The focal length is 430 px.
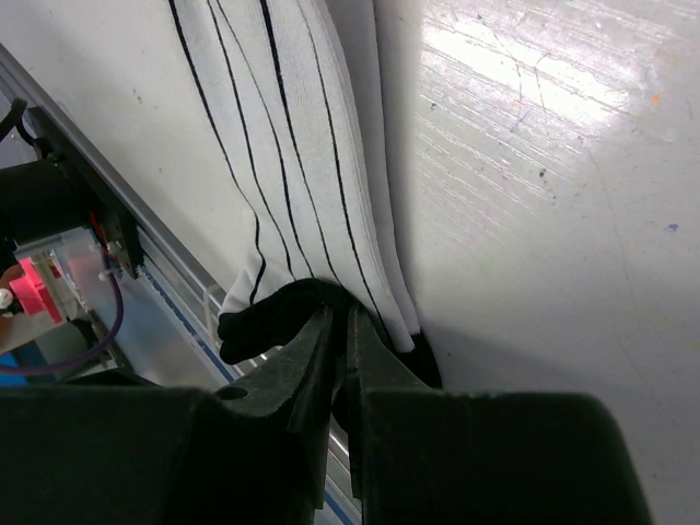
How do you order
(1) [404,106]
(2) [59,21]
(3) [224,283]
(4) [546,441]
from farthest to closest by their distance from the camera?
(2) [59,21]
(3) [224,283]
(1) [404,106]
(4) [546,441]

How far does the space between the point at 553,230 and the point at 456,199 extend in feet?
0.080

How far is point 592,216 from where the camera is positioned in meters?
0.084

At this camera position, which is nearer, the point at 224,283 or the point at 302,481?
the point at 302,481

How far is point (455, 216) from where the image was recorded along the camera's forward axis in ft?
0.353

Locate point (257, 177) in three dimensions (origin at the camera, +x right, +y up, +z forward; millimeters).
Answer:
(-39, 31, 164)

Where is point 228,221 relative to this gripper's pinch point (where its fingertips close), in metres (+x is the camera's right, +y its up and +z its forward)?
(-0.058, 0.037, 0.058)

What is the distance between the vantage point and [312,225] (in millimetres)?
148

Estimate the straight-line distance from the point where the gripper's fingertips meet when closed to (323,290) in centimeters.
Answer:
1.1

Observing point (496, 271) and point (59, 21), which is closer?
point (496, 271)

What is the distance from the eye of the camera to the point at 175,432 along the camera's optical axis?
3.2 cm

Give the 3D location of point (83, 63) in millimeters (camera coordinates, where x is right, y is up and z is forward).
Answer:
(-174, 124, 268)

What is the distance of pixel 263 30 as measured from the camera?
124 millimetres

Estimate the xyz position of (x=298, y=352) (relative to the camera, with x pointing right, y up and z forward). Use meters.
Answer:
(-0.014, -0.021, 0.098)

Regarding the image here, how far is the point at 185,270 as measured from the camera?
11.08 inches

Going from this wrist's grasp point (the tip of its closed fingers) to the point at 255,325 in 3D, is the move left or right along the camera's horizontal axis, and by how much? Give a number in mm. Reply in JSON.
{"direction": "left", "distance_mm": 35}

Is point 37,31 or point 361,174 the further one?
point 37,31

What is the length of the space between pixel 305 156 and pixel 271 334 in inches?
2.78

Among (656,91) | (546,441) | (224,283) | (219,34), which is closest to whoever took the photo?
(546,441)

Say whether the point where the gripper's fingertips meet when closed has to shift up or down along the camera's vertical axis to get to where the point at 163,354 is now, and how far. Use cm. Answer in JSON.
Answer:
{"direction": "down", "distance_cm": 8.1}

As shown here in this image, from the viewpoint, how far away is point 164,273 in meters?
0.320

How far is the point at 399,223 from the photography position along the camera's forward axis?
123mm

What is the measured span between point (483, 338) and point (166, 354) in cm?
40.4

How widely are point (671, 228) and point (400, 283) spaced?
0.234 ft

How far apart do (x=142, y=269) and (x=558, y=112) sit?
1.155ft

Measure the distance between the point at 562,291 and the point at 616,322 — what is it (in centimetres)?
1.2

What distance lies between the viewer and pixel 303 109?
0.126 meters
